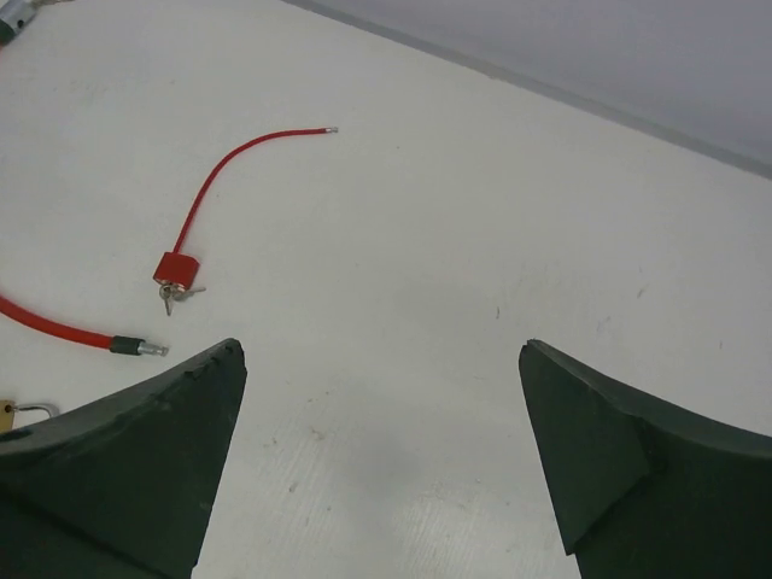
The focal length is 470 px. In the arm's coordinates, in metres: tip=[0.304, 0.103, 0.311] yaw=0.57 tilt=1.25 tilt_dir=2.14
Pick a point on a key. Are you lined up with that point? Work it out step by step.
Key: at (179, 292)
Spot straight below the gripper: (379, 431)
Error right in the picture ≈ -0.200 m
Error up in the picture ≈ 0.128 m
Picture right, in the arm's axes = (cos(yaw), sin(yaw)) = (cos(0.57), sin(0.57)) = (0.842, 0.540)
Picture up, in the arm's axes = (-sin(yaw), cos(yaw)) = (-0.540, 0.842)
Move = error right × picture right + error up × picture up = -0.200 × (0.842, 0.540) + 0.128 × (-0.540, 0.842) = (-0.238, 0.000) m
New position = tip + move = (0.304, 0.103) + (-0.238, 0.000) = (0.066, 0.103) m
Length of the move = √((-0.238)² + 0.000²) = 0.238 m
Lined up (within 0.02 m)? 0.238 ≥ 0.02, so no
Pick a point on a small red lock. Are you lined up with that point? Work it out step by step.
Small red lock: at (176, 268)
Spot straight below the gripper: (379, 431)
Error right in the picture ≈ -0.201 m
Error up in the picture ≈ 0.149 m
Picture right, in the arm's axes = (cos(yaw), sin(yaw)) = (cos(0.57), sin(0.57)) = (0.842, 0.540)
Picture up, in the arm's axes = (-sin(yaw), cos(yaw)) = (-0.540, 0.842)
Move = error right × picture right + error up × picture up = -0.201 × (0.842, 0.540) + 0.149 × (-0.540, 0.842) = (-0.250, 0.017) m
New position = tip + move = (0.304, 0.103) + (-0.250, 0.017) = (0.054, 0.120) m
Length of the move = √((-0.250)² + 0.017²) = 0.251 m
Lined up (within 0.02 m)? 0.251 ≥ 0.02, so no
